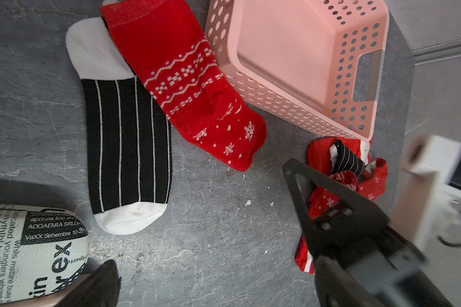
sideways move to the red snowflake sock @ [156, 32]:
57 millimetres to the left
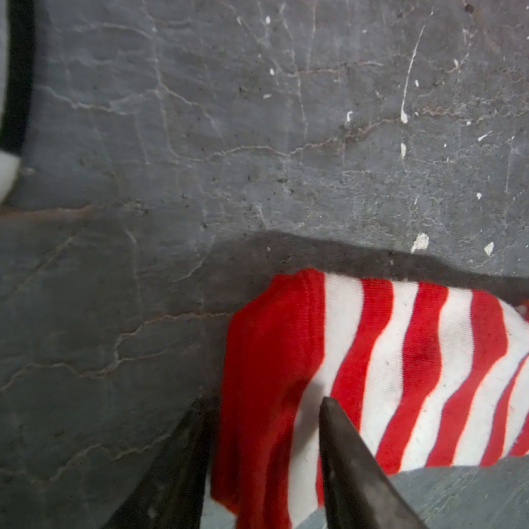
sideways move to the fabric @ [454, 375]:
74 millimetres to the right
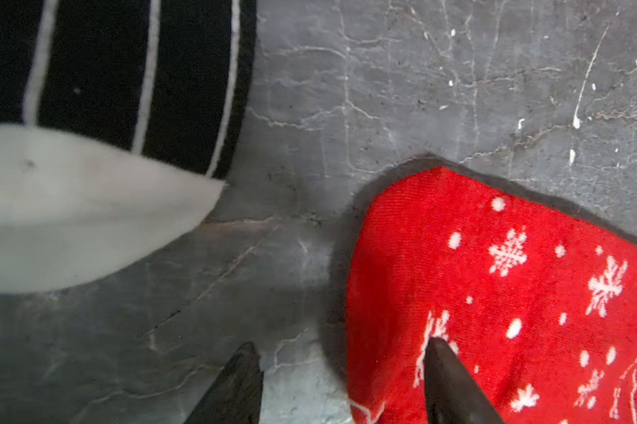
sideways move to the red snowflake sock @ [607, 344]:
103 millimetres to the right
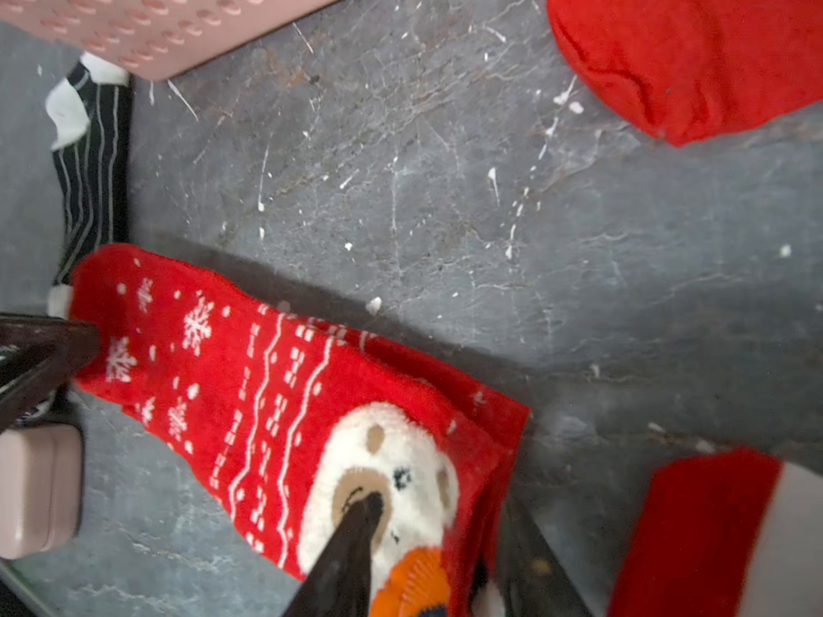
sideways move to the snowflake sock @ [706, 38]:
68 millimetres to the right
